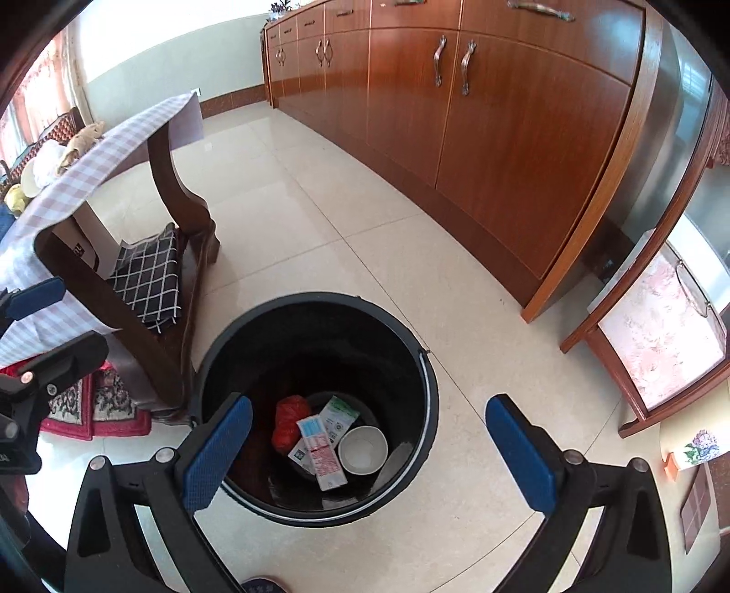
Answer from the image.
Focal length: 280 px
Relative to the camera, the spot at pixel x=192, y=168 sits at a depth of 109.0 centimetres.
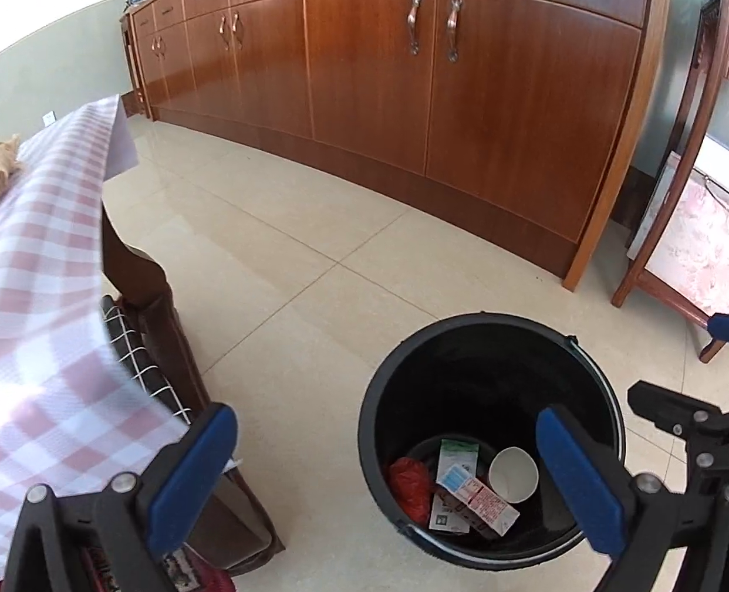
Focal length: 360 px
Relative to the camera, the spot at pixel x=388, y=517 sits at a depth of 22.2 centimetres.
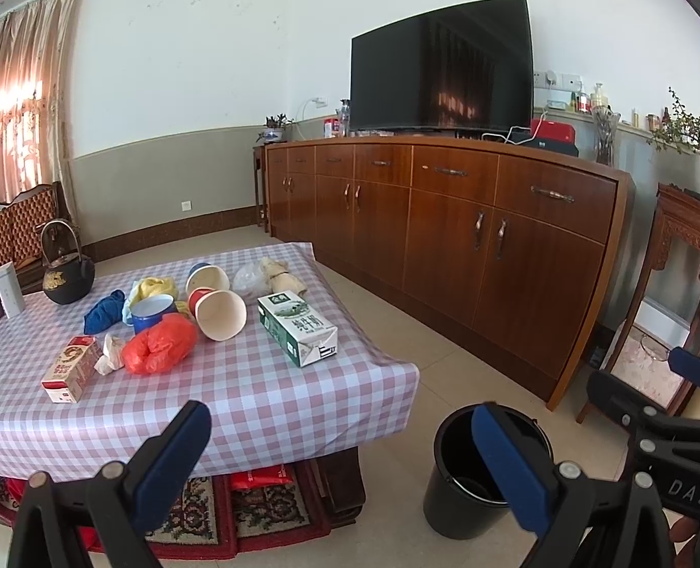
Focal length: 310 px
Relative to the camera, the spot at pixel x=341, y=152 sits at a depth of 150.3 centimetres.
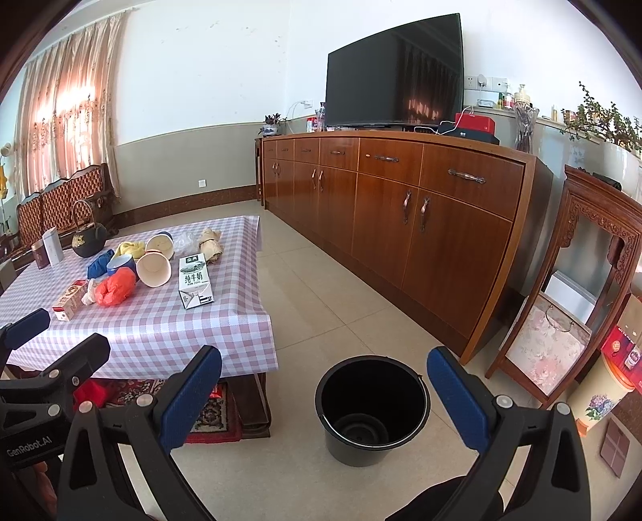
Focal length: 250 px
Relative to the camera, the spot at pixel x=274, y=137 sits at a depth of 187.9 centimetres.
